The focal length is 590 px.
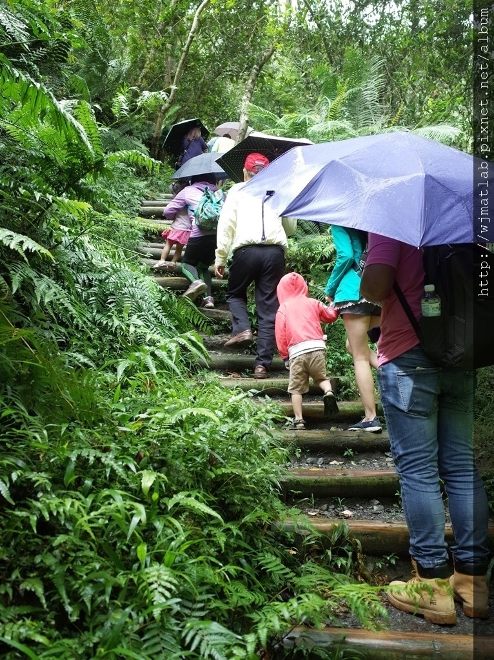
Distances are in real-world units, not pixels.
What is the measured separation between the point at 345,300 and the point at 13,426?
2.56m

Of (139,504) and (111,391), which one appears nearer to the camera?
(139,504)

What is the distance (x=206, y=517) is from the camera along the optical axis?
2941mm

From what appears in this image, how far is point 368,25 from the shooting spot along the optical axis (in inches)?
491

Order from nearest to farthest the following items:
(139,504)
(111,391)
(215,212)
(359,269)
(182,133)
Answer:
1. (139,504)
2. (111,391)
3. (359,269)
4. (215,212)
5. (182,133)

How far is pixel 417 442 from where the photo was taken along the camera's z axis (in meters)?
2.89

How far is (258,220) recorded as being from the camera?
18.7 ft

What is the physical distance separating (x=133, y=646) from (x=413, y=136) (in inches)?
104

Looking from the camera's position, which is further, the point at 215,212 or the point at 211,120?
the point at 211,120

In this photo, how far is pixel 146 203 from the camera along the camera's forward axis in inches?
382

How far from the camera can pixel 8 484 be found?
7.69 feet

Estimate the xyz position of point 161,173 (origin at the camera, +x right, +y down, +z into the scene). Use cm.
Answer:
(-167, -307, 1162)

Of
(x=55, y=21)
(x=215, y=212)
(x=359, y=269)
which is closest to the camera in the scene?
(x=359, y=269)

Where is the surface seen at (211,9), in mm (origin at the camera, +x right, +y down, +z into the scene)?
(-707, -6451, 11945)

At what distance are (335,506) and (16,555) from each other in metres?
2.33

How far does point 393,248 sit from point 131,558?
1.85 m

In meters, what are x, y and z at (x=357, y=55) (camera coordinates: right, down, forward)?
(1.96, -4.86, 10.52)

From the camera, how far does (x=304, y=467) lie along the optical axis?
4398 millimetres

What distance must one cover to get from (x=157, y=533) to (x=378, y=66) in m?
10.6

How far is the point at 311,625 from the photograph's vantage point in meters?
2.88

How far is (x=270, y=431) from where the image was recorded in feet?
13.3

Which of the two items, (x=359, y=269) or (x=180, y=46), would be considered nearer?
(x=359, y=269)

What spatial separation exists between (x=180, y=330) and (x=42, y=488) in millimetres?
3062
